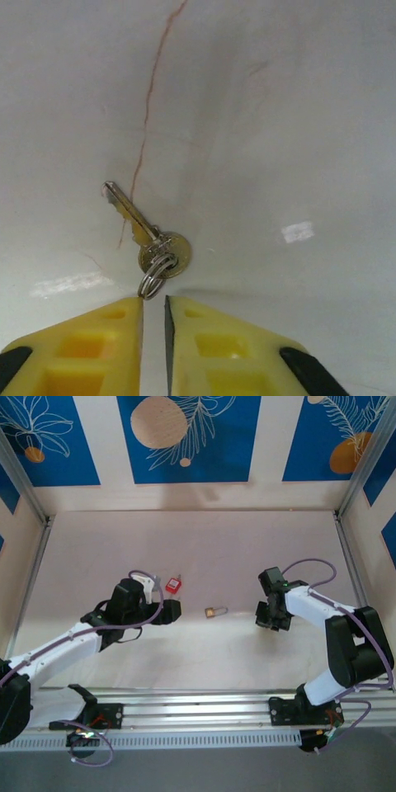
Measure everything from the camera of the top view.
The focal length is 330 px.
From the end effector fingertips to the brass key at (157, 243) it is 0.02 meters.
